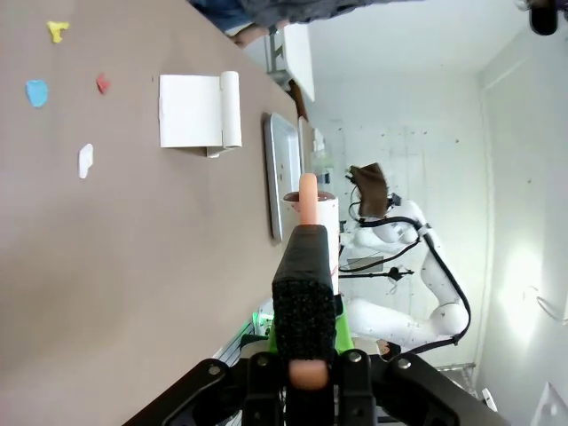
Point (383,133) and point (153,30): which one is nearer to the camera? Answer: point (153,30)
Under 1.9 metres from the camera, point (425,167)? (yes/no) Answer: No
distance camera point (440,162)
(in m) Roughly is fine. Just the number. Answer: 3.7
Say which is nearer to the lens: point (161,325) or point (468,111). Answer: point (161,325)
